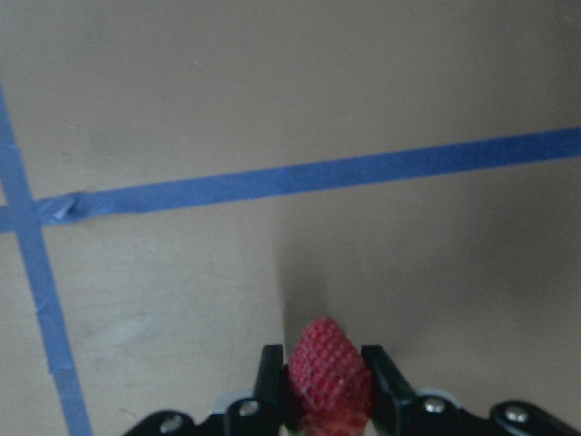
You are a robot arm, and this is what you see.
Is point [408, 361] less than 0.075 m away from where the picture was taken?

no

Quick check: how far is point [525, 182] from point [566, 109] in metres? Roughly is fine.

0.03 m

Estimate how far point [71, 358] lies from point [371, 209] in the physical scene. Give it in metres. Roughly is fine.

0.13 m

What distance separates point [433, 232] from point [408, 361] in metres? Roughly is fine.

0.05 m

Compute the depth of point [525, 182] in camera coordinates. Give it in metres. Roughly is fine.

0.15 m

